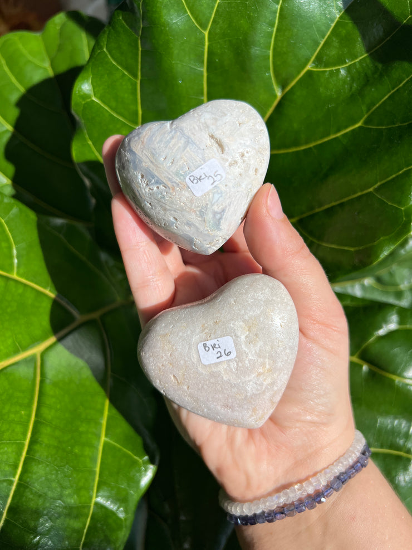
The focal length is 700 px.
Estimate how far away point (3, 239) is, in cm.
31.8
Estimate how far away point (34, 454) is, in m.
0.301
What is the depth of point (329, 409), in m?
0.294
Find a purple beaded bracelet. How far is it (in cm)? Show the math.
Pixel: (305, 497)
Edges: (234, 523), (368, 461)
Apparent span = √((368 − 234)² + (523 − 461)²) = 148 px
Actual span ≈ 6.1 cm
Distance from the camera = focal length × actual span / apparent span = 700 × 6.1 / 148 = 28.9 cm
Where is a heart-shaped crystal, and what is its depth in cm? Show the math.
Pixel: (225, 351)
Edges: (153, 384), (296, 318)
Apparent span = √((296 − 153)² + (384 − 318)²) = 157 px
Actual span ≈ 6.1 cm
Distance from the camera = focal length × actual span / apparent span = 700 × 6.1 / 157 = 27.2 cm
